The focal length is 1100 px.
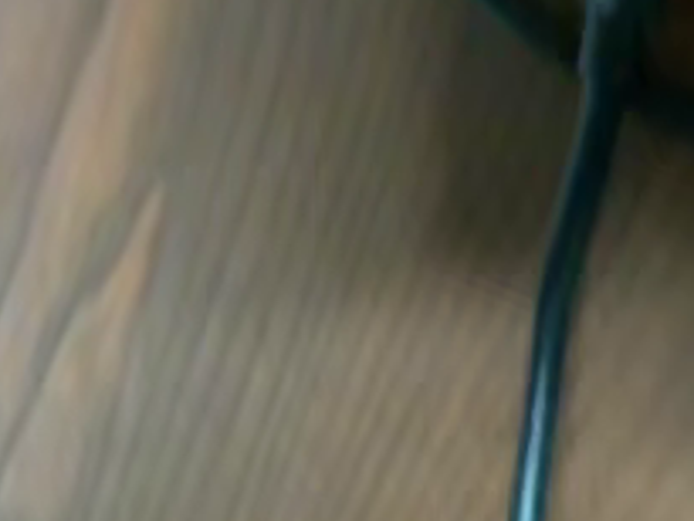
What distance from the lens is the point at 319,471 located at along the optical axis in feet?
0.57

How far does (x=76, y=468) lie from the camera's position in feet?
0.72

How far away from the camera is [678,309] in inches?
4.89

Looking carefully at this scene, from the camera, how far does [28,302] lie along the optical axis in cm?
21.6

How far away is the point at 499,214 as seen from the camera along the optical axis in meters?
0.14

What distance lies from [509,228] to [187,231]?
6.1 cm

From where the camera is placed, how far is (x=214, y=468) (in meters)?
0.19

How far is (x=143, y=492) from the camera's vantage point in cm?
20.7

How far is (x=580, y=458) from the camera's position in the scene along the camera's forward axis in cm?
13.9

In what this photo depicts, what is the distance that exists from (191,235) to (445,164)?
0.05m

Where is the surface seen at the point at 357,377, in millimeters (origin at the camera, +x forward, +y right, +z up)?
(164, 2, -17)

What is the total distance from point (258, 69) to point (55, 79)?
0.05m

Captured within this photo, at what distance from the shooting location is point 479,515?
0.15 meters

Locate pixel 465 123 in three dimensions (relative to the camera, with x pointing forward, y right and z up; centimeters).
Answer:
(14.0, 1.5, 1.7)

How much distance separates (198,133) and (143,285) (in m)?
0.03

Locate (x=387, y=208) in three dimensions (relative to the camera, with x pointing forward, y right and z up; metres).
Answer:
(0.152, 0.006, 0.007)

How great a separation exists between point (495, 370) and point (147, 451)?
0.266ft

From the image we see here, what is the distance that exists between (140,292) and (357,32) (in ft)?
0.22
